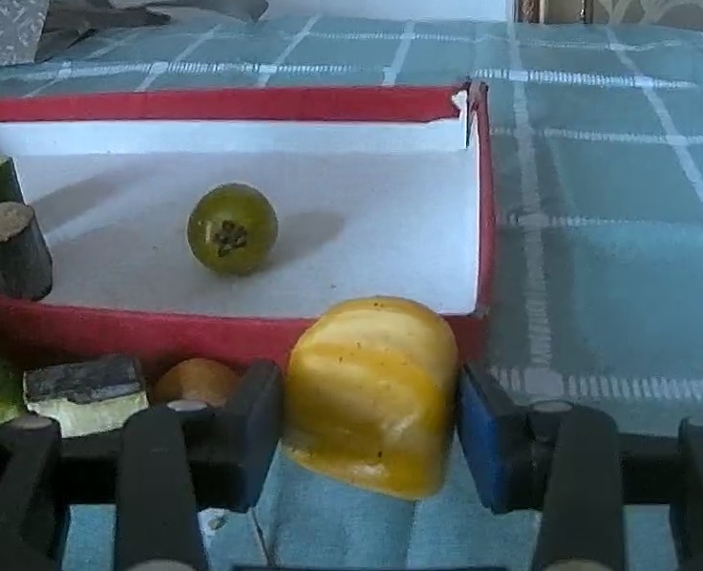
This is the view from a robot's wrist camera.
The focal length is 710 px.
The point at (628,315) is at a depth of 24.5cm.
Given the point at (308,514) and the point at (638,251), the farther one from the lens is the point at (638,251).
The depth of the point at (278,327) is 19.8cm.
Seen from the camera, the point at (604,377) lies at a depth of 21.8cm.
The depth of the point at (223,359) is 20.5cm.
